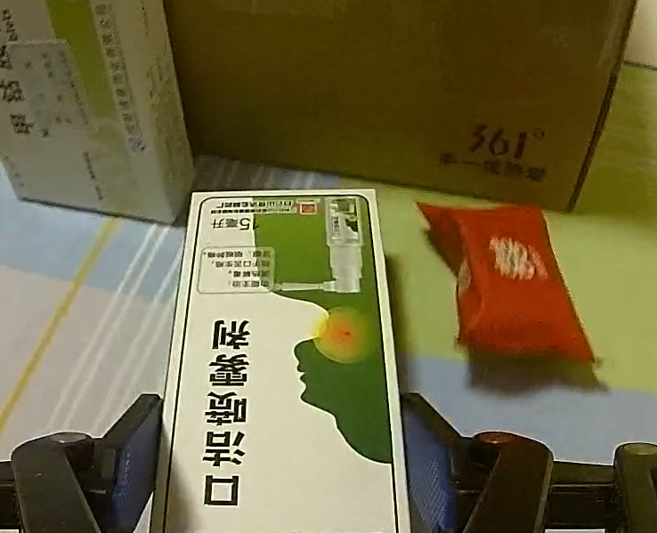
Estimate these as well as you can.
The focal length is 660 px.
[request] Report the depth value at the cardboard box near (x=370, y=6). Measure in mm. Number only.
[reply] 177
[request] I wonder if the green-and-white spray box near (x=282, y=378) is further away from the camera than the red sachet near (x=512, y=289). Return a boolean.
[reply] False
[request] camera to the point at (x=631, y=7) distance pls
Measure in mm. Number only.
[reply] 157
[request] What is the range offset of the point at (x=94, y=373) behind the point at (x=263, y=513), in mm? Number only.
[reply] 77
